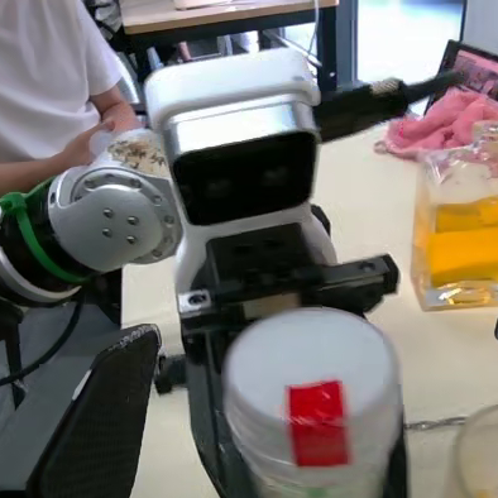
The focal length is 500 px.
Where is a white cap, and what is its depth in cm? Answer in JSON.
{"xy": [311, 376], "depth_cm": 9.4}
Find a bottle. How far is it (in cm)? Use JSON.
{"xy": [488, 195], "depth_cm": 36.0}
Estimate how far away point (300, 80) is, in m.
0.13
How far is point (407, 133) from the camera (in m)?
0.65
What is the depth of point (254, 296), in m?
0.16
